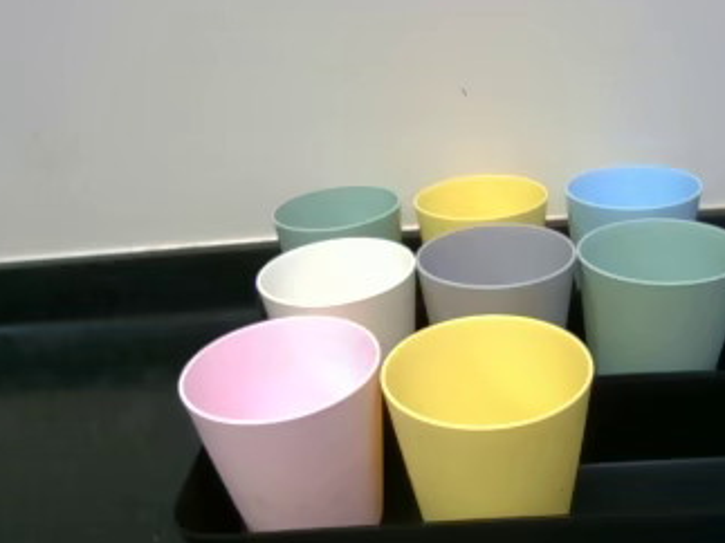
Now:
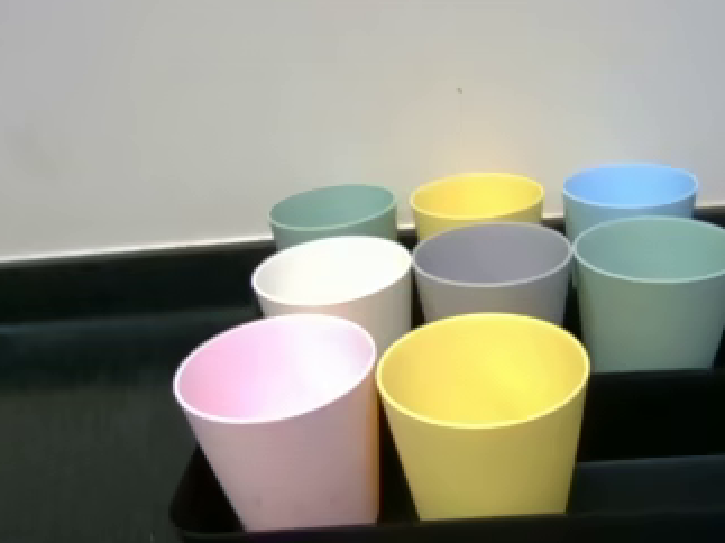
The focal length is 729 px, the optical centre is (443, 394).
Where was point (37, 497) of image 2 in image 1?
[41, 497]
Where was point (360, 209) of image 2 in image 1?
[364, 211]
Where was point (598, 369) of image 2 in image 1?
[601, 371]
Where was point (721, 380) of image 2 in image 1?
[724, 382]
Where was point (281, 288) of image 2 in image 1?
[286, 289]
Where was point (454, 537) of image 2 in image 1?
[457, 539]
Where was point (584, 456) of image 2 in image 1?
[588, 458]
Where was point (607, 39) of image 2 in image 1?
[611, 41]
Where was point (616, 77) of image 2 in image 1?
[619, 79]
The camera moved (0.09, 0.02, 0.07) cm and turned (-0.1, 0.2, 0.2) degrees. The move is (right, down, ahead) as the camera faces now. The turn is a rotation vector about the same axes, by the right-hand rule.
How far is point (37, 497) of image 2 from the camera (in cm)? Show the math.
In image 1: (41, 497)
Lens distortion: small
Corrected for the turn = (41, 497) rotated by (0.1, -0.2, -0.2) degrees = (38, 497)
Disparity in x = 38 - 37 = 1 px, too small to triangulate
Depth by eye ~ 39.9 cm
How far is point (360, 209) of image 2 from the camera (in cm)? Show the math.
In image 1: (364, 211)
Lens distortion: small
Corrected for the turn = (364, 211) rotated by (0.1, -0.2, -0.2) degrees = (361, 210)
Disparity in x = 361 - 360 = 1 px, too small to triangulate
Depth by eye ~ 50.2 cm
